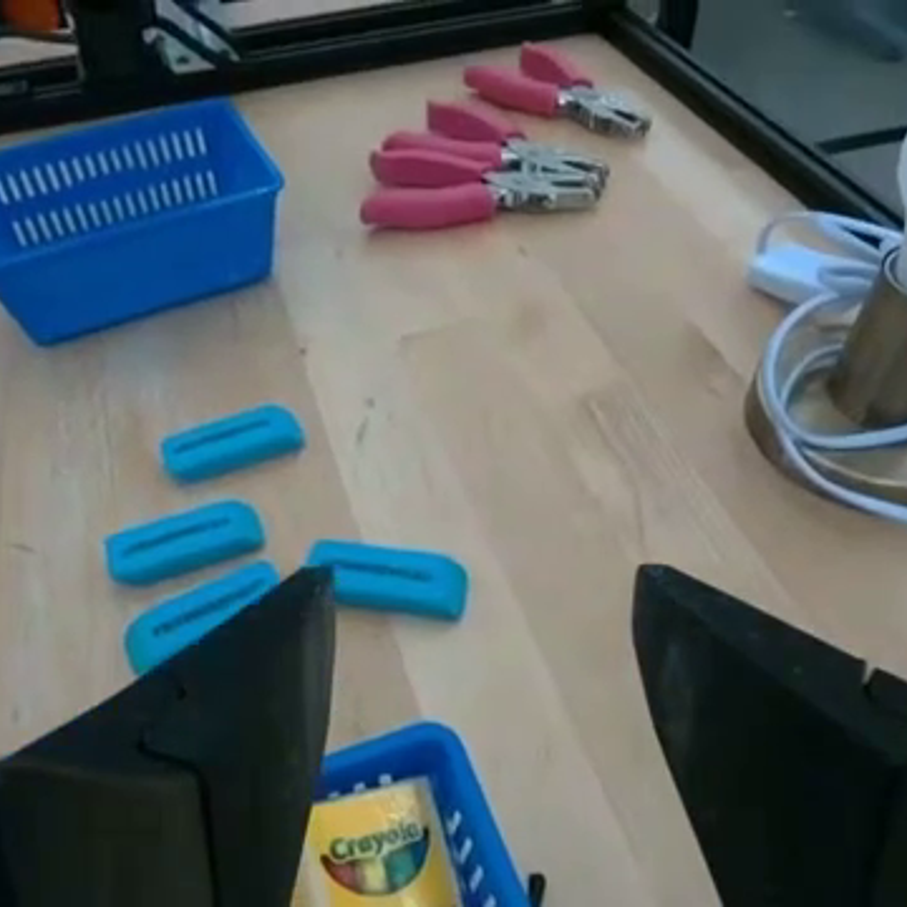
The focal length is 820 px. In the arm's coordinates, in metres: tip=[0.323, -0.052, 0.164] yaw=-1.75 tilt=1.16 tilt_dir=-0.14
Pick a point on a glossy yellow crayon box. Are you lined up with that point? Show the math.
Glossy yellow crayon box: pixel (376, 842)
Where the gripper would land if it went straight down: (486, 873)
Gap right in the image ≈ -0.026 m
Gap up in the image ≈ 0.011 m
Image right, in the arm's axes = (cos(yaw), sin(yaw)) = (cos(-1.75), sin(-1.75)) = (-0.178, -0.984)
Image up, in the arm's axes = (-sin(yaw), cos(yaw)) = (0.984, -0.178)
Move = gap right * image right + gap up * image up = -0.026 * (-0.178, -0.984) + 0.011 * (0.984, -0.178) = (0.015, 0.024) m
Target = tip + move = (0.323, -0.052) + (0.015, 0.024) = (0.338, -0.028) m
Length of the move = sqrt(0.015^2 + 0.024^2) = 0.028 m
Lined up (within 0.02 m)? 0.028 >= 0.02, so no
